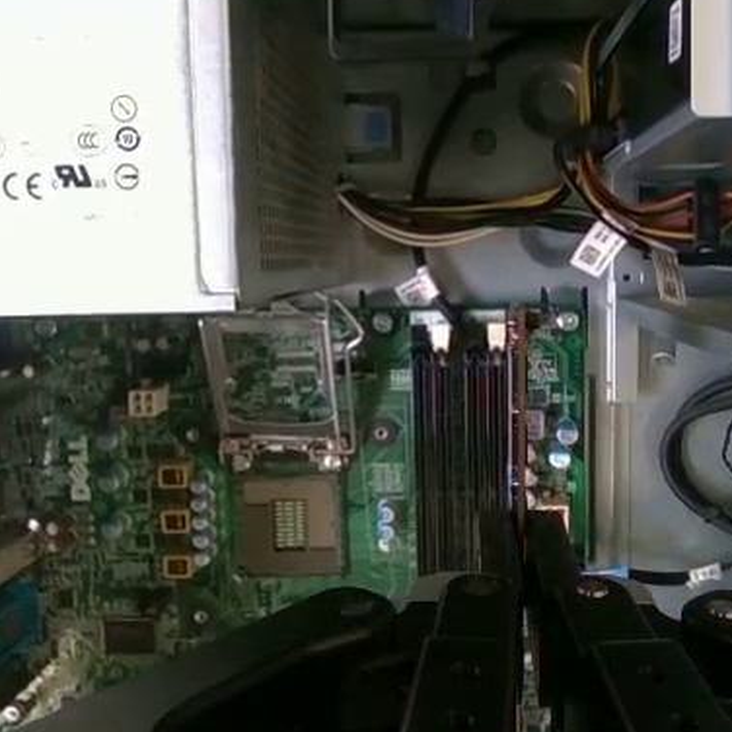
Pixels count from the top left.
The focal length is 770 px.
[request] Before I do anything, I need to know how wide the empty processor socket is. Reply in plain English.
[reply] About 4.1 cm.
